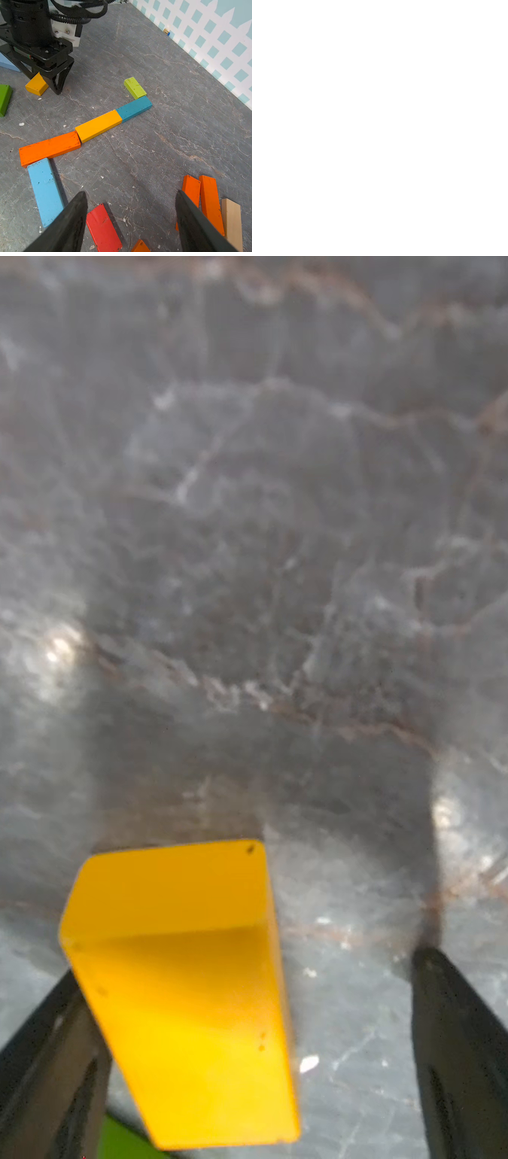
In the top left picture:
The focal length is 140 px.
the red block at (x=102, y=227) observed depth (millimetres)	203
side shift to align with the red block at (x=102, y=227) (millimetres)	left: 42
